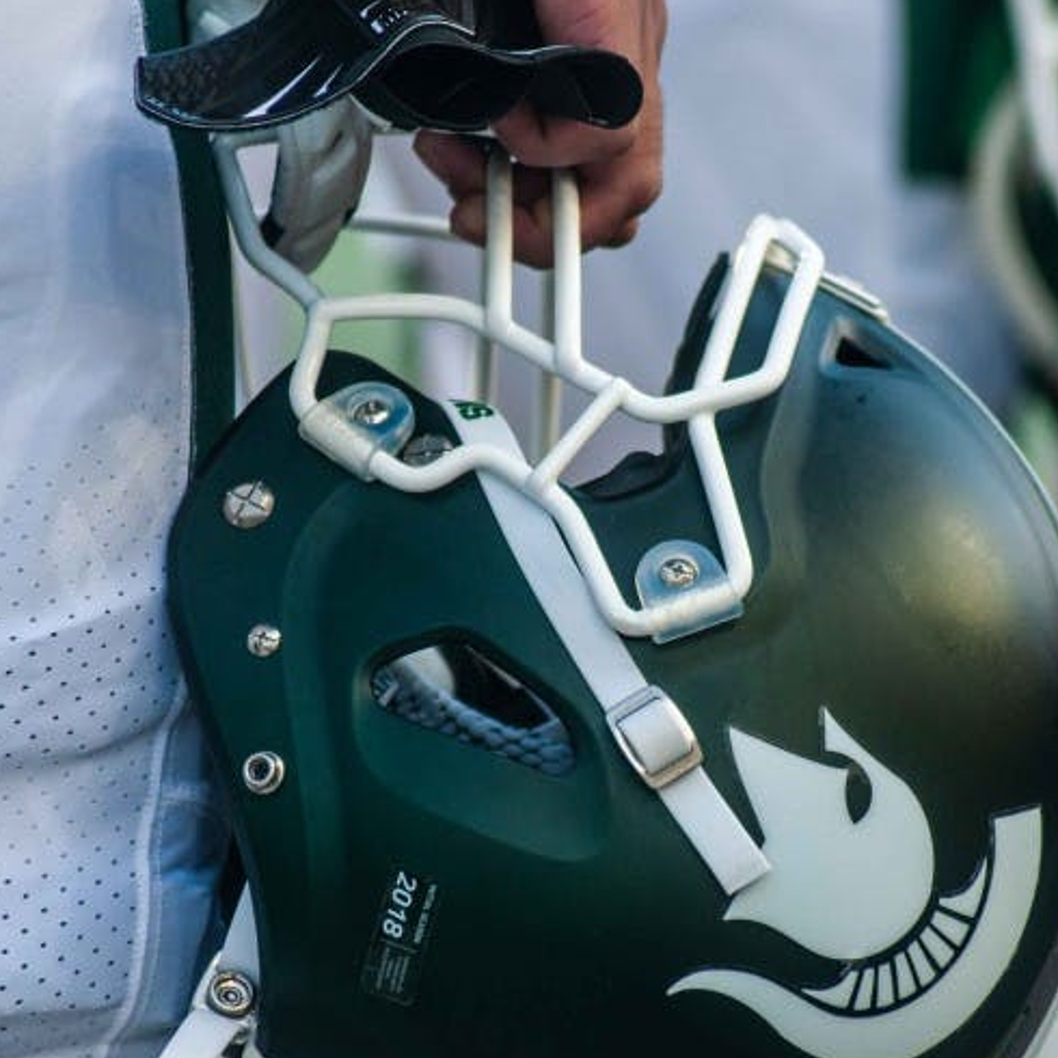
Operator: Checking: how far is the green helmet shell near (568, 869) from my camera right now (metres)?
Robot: 1.255 m
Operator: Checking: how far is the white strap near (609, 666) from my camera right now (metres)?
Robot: 1.257 m
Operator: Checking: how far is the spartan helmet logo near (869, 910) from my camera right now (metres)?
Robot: 1.269 m
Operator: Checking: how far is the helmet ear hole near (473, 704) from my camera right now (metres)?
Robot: 1.338 m
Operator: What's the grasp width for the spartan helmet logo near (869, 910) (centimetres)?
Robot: 9.9 cm
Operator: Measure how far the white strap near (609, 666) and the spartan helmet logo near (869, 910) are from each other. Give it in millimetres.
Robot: 97 mm
